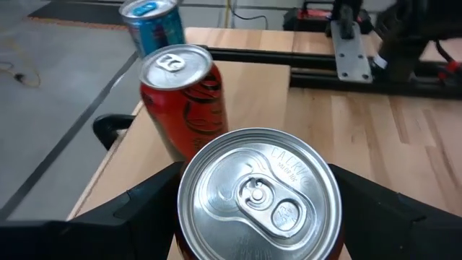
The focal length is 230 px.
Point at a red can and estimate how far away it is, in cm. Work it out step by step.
Pixel: (180, 76)
Edge pixels: (151, 116), (221, 80)
Size in the image = sqrt((221 - 151)**2 + (116 - 80)**2) = 79 px
Physical size ~ 6.0 cm
Depth = focal length * physical size / size in the image = 230 * 6.0 / 79 = 17.5 cm
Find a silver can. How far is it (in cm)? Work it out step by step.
Pixel: (260, 203)
Edge pixels: (178, 194), (338, 193)
Size in the image = sqrt((338 - 178)**2 + (194 - 193)**2) = 160 px
Physical size ~ 5.4 cm
Depth = focal length * physical size / size in the image = 230 * 5.4 / 160 = 7.8 cm
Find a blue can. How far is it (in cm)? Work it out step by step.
Pixel: (151, 17)
Edge pixels: (129, 31), (179, 14)
Size in the image = sqrt((179 - 129)**2 + (31 - 14)**2) = 53 px
Physical size ~ 4.8 cm
Depth = focal length * physical size / size in the image = 230 * 4.8 / 53 = 20.8 cm
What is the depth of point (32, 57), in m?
2.110
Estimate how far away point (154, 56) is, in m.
0.184
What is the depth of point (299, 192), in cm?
7.9
